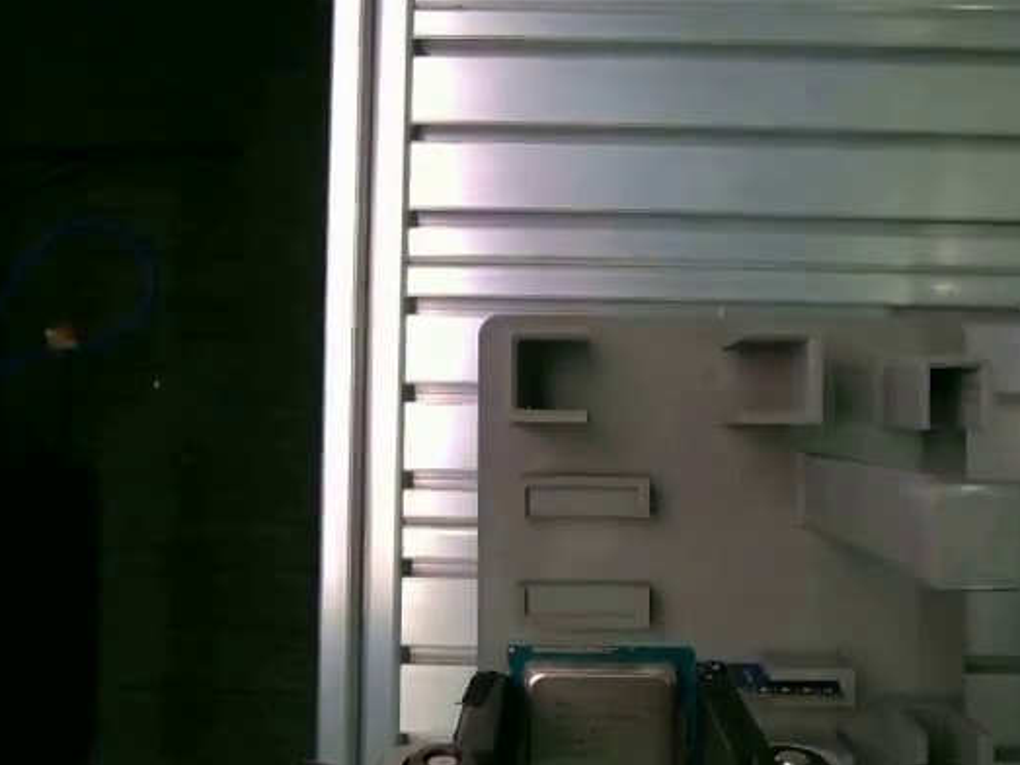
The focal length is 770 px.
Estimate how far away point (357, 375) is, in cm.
35.4
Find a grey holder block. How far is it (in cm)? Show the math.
Location: (956, 535)
Edge pixels: (907, 570), (921, 475)
Size in pixels = √((921 − 907)² + (570 − 475)²) = 96 px
Real size ≈ 2.7 cm
Depth = focal length × real size ÷ size in pixels = 770 × 2.7 ÷ 96 = 21.7 cm
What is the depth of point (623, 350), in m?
0.345
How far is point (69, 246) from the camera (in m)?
1.212
